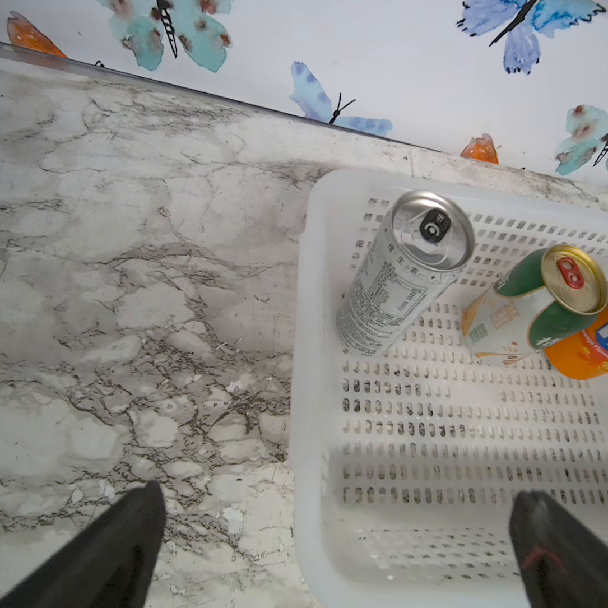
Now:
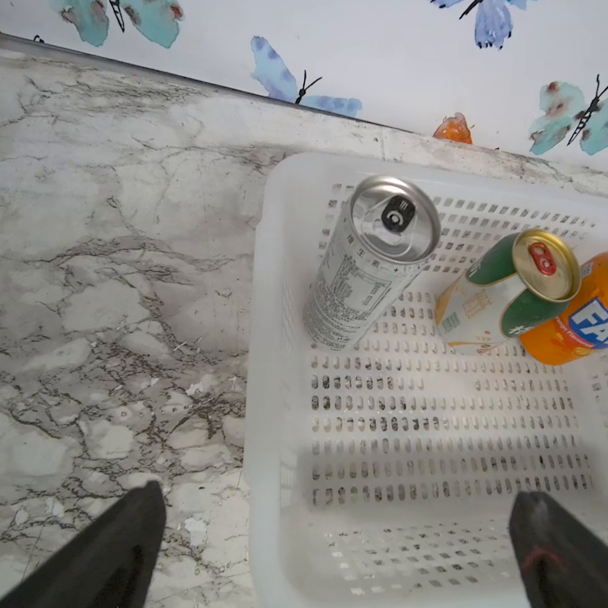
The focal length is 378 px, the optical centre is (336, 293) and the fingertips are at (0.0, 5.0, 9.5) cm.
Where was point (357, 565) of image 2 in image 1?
[389, 557]
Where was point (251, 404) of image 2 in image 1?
[295, 402]
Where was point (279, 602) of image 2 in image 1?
[322, 581]
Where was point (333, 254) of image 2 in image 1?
[372, 261]
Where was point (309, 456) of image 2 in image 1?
[340, 456]
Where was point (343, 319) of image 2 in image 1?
[378, 324]
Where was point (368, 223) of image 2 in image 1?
[407, 234]
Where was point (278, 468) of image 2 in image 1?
[320, 461]
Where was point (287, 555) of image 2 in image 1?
[328, 541]
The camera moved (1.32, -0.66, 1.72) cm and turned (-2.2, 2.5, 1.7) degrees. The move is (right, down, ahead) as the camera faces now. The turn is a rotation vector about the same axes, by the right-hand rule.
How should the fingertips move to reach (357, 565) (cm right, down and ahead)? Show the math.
In image 1: (389, 557)
Lens distortion: small
With the camera's turn undone = (389, 557) rotated by (2.2, -2.5, -1.7) degrees = (378, 533)
Disparity in y = 533 - 565 = -32 px
Pixels from centre = 533 - 293 = 240 px
Depth = (focal length * move down - pixels from centre * move ahead) / disparity = (378 * (-0.66) - 240 * 1.72) / (-32) = (-249.48 - 412.8) / (-32) = -662.28 / (-32) = 20.7 cm
Right of the camera: about 1.1 cm
Down from the camera: about 13.9 cm
Offset = (right, down, depth) - fingertips = (1.1, 13.9, 20.7) - (0.0, 5.0, 9.5) = (1.1, 8.9, 11.2) cm
Would the fingertips close on that exact spot? no
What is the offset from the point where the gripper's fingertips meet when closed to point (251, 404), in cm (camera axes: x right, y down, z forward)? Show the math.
In image 1: (295, 402)
Lens distortion: small
With the camera's turn undone = (295, 402) rotated by (2.2, -2.5, -1.7) degrees = (282, 388)
Disparity in x = 282 - 251 = 31 px
Pixels from centre = 282 - 336 = -54 px
Depth = (focal length * move right - pixels from centre * move ahead) / disparity = (378 * 1.32 - (-54) * 1.72) / 31 = (498.96 - (-92.88)) / 31 = 591.84 / 31 = 19.1 cm
Right of the camera: about -4.3 cm
Down from the camera: about 5.2 cm
Offset = (right, down, depth) - fingertips = (-4.3, 5.2, 19.1) - (0.0, 5.0, 9.5) = (-4.3, 0.2, 9.6) cm
Would the fingertips close on that exact spot? no
